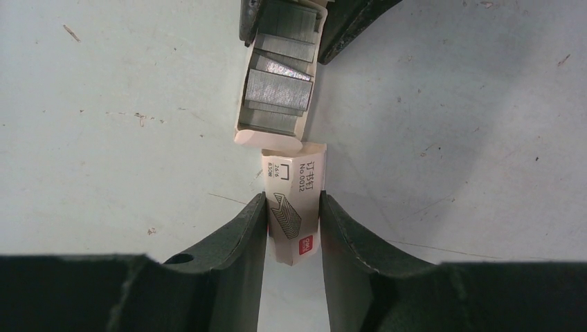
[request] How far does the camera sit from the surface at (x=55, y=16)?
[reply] About 11.3 cm from the camera.
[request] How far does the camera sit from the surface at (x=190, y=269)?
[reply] About 6.1 cm from the camera.
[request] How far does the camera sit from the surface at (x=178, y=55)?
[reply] About 12.4 cm from the camera.
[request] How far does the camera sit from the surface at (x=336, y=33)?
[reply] About 10.5 cm from the camera.
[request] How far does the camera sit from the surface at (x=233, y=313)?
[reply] About 6.5 cm from the camera.
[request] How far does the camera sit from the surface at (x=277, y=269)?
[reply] About 17.0 cm from the camera.
